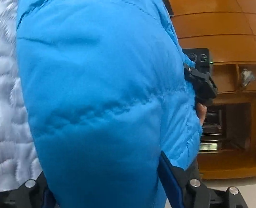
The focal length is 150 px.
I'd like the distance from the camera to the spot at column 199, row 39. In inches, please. Roughly 57.1 in
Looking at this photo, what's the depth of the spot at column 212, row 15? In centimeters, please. Roughly 135.5 cm
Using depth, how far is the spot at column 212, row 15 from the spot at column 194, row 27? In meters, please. Roughly 0.352 m
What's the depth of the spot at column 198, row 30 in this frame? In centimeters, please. Roughly 145.4 cm
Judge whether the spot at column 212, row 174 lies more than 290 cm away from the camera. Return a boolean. False
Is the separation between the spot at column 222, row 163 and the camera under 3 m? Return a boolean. True
